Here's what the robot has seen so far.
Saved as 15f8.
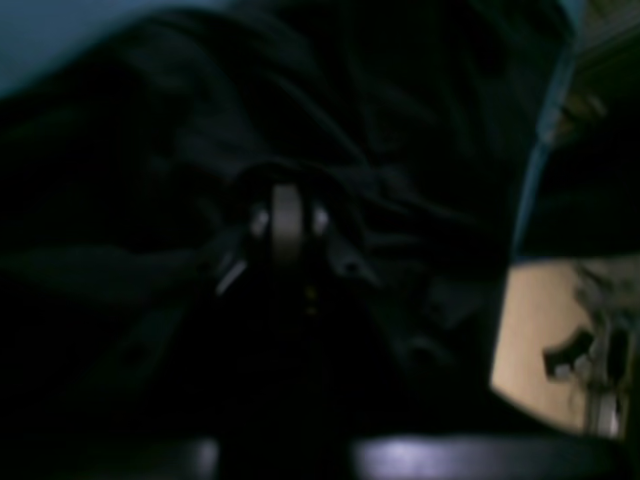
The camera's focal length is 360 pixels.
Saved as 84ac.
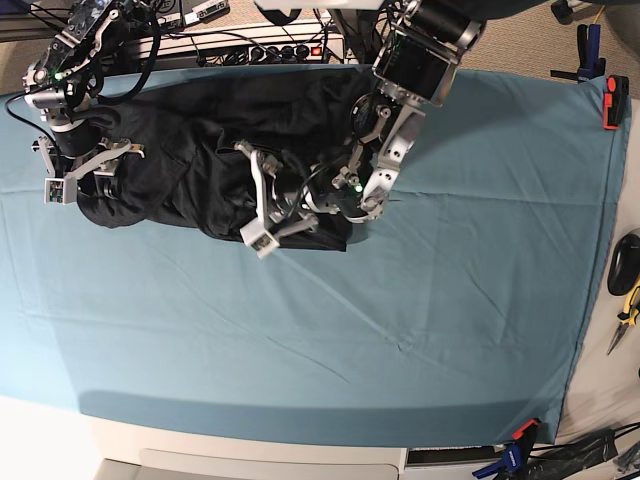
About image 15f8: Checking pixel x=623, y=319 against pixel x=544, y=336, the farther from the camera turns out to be pixel x=623, y=319.
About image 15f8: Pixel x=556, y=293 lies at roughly five feet from the camera.
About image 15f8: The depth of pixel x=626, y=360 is six feet.
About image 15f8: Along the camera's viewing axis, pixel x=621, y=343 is six feet out.
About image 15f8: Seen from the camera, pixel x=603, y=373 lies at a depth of five feet.
